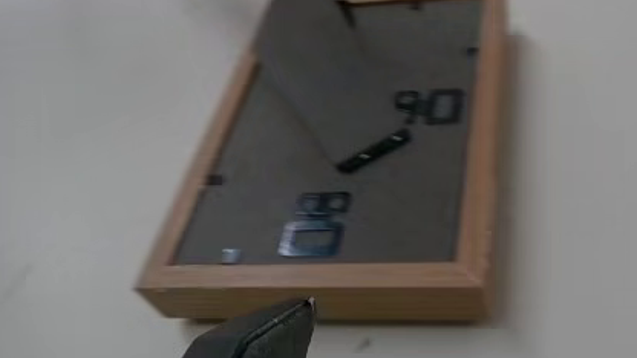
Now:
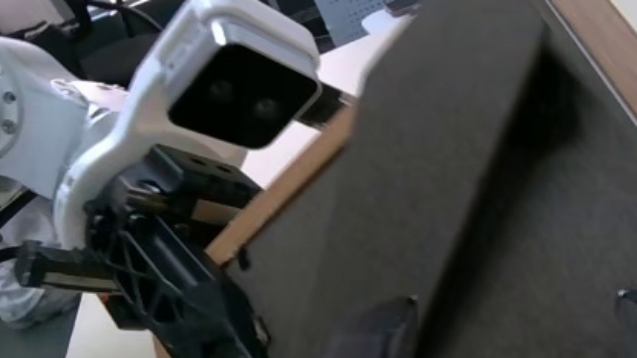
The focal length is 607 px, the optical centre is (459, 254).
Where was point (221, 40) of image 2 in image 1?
out of view
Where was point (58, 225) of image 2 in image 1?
out of view
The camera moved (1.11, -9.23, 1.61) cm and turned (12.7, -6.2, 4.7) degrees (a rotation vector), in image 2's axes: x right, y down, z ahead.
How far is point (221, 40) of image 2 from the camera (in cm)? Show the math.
Match in image 1: out of view, so can't triangulate
Depth ≈ 18.8 cm
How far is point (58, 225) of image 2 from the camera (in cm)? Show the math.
Match in image 1: out of view, so can't triangulate
Depth ≈ 21.2 cm
